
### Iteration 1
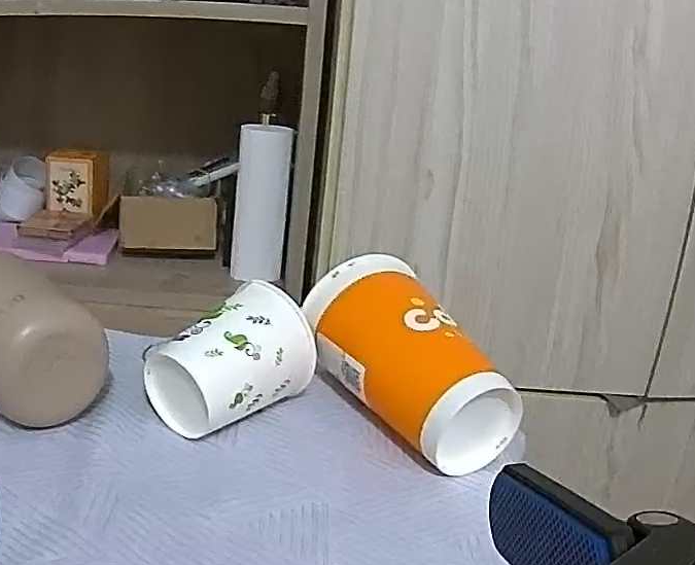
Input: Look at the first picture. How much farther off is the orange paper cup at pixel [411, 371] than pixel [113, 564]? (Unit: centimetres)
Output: 11.3
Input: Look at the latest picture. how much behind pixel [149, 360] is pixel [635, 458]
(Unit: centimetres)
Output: 45.9

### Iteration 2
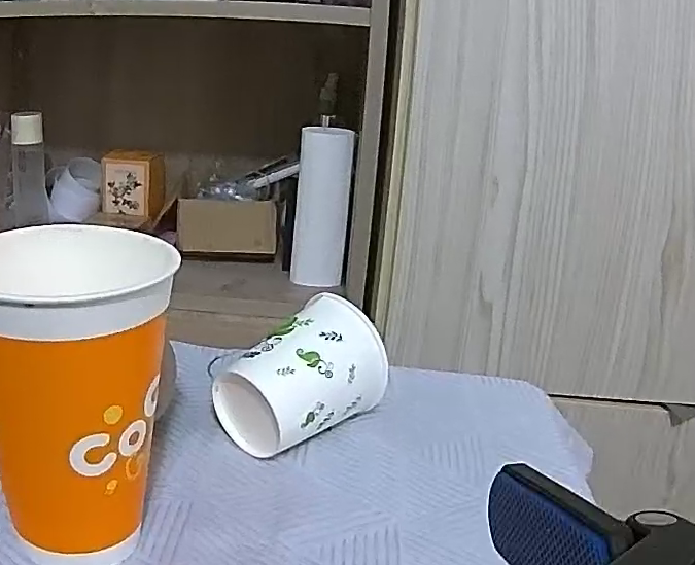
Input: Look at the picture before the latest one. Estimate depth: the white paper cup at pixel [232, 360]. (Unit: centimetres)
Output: 40.4
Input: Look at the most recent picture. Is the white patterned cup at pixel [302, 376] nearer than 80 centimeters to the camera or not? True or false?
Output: true
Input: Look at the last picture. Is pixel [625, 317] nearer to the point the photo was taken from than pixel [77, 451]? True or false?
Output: false
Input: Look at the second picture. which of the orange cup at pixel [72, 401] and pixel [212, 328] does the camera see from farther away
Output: pixel [212, 328]
